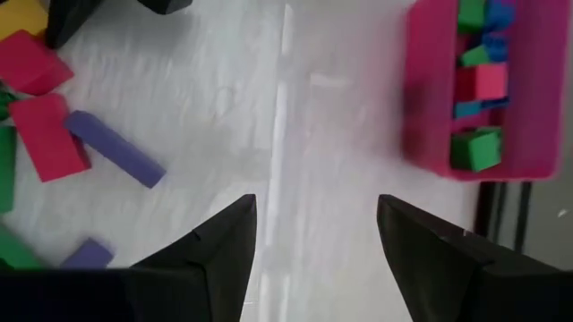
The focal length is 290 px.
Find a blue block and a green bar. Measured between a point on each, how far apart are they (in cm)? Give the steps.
Blue block: pixel (84, 124), depth ≈ 20.8 cm
Green bar: pixel (16, 255), depth ≈ 21.0 cm
Gap in the image plane ≈ 10.8 cm
Depth gap = 21.0 - 20.8 = 0.2 cm
Total distance = √(gap in the image plane² + depth gap²) = √(10.8² + 0.2²) = 10.8 cm
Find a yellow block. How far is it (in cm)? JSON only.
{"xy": [32, 17], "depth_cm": 20.3}
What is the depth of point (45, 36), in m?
0.206
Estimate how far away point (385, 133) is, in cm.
29.9
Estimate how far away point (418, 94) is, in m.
0.273
